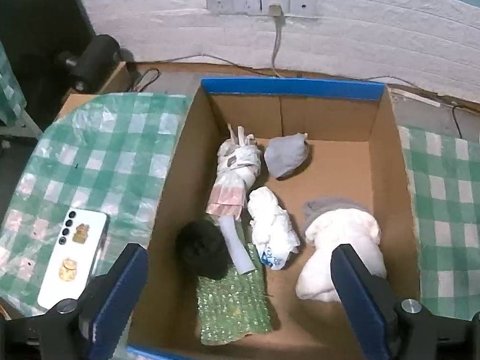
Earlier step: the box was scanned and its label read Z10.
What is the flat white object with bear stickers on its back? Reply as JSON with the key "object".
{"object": "phone"}
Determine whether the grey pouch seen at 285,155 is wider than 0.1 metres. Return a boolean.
False
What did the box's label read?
Z10
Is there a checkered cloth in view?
Yes, there is a green and white checkered cloth.
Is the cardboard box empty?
No, it holds several items.
